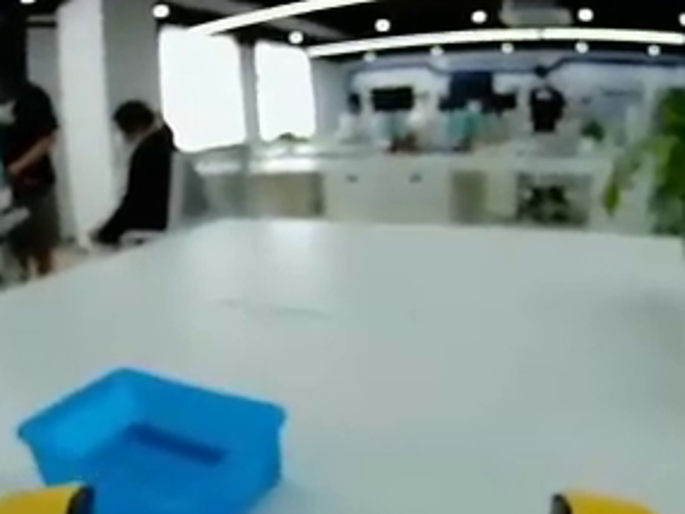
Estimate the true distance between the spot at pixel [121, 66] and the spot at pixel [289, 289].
approximately 3509mm
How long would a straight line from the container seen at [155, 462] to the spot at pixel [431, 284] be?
approximately 508mm
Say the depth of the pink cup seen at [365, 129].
no pink cup in this image
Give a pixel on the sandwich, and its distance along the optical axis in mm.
not in this picture
